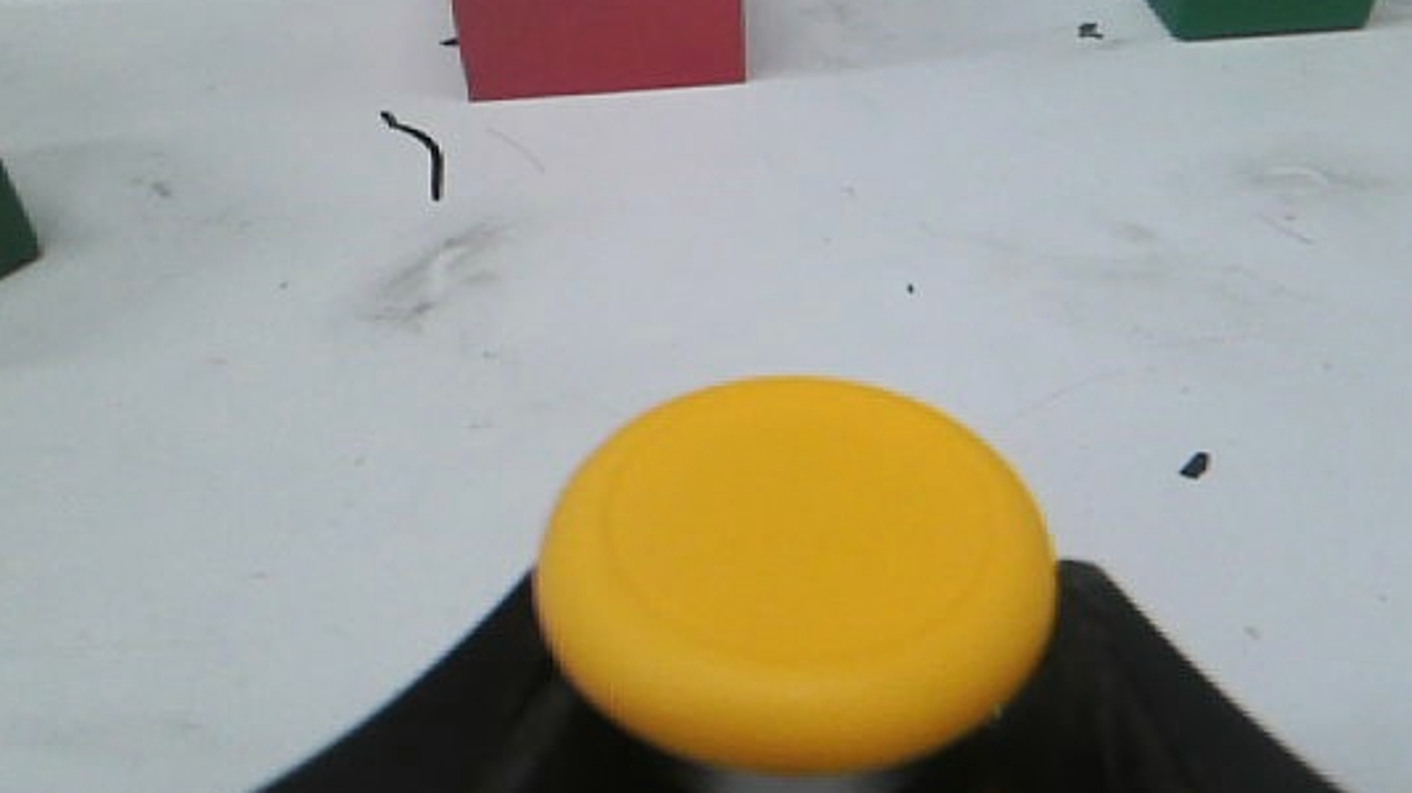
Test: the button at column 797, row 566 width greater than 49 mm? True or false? false
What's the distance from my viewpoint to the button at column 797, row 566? 89 mm
